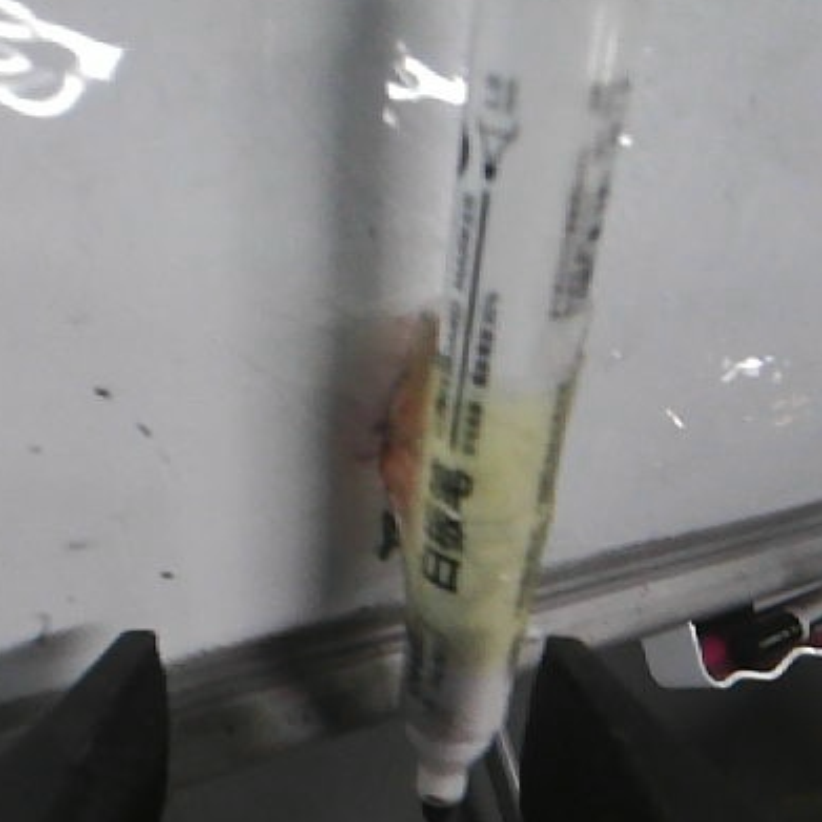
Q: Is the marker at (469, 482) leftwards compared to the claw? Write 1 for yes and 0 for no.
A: 0
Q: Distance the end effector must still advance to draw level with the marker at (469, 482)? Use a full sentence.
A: Counting only the direction the gripper points, the marker at (469, 482) is ahead of the jaw tips by 27 millimetres.
